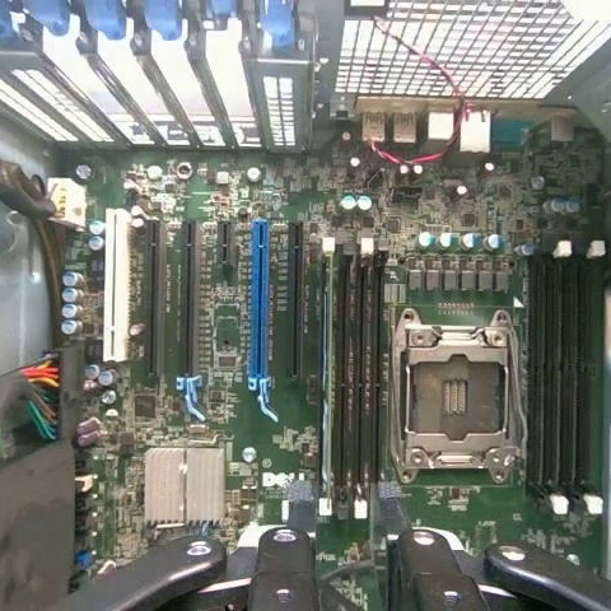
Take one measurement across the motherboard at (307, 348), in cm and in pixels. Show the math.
Real size: about 30.8 cm
Endpoints: (86, 352), (599, 345)
Size in the image = sqrt((599 - 86)^2 + (352 - 345)^2) = 513 px
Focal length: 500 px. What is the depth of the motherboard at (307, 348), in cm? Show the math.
Depth = focal length * real size / size in the image = 500 * 30.8 / 513 = 30.0 cm
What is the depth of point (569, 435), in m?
0.301
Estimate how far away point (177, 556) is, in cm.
9.3
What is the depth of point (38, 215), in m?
0.247
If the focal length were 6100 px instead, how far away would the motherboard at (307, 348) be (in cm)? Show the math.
Depth = focal length * real size / size in the image = 6100 * 30.8 / 513 = 366.2 cm
